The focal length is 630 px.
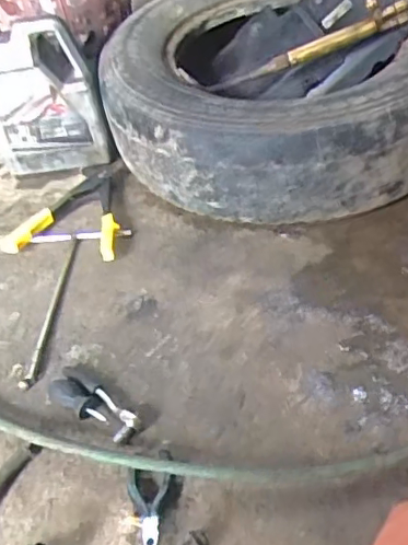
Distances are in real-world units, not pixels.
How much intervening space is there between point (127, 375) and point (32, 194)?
0.465 meters

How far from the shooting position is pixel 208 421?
0.779 m

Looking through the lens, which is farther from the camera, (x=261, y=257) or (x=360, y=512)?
(x=261, y=257)

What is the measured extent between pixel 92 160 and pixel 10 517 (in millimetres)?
660

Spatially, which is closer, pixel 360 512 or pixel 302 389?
pixel 360 512

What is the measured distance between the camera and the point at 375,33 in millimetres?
1081

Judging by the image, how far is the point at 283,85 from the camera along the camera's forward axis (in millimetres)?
1108

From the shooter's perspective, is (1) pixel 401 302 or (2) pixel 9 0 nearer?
(1) pixel 401 302

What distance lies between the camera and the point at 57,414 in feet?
2.706

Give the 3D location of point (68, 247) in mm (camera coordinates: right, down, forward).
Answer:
(-218, -39, 1046)

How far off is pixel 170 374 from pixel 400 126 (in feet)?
1.613

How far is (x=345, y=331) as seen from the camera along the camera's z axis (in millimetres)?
853

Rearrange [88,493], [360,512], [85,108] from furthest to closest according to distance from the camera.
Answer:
[85,108]
[88,493]
[360,512]

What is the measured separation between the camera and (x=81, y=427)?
803 millimetres

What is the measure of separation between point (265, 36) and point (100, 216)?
466 mm

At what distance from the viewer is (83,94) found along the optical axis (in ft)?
3.606

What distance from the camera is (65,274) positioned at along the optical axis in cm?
100.3

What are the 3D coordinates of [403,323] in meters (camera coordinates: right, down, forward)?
(0.273, 0.070, 0.846)

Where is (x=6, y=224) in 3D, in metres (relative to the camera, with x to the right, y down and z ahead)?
(-0.335, -0.079, 1.111)

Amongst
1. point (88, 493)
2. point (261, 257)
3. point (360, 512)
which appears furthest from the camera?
point (261, 257)

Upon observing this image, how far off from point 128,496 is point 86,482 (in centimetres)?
5.8

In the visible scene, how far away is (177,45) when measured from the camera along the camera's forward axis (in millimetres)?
1222

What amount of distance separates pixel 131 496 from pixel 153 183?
0.526 m
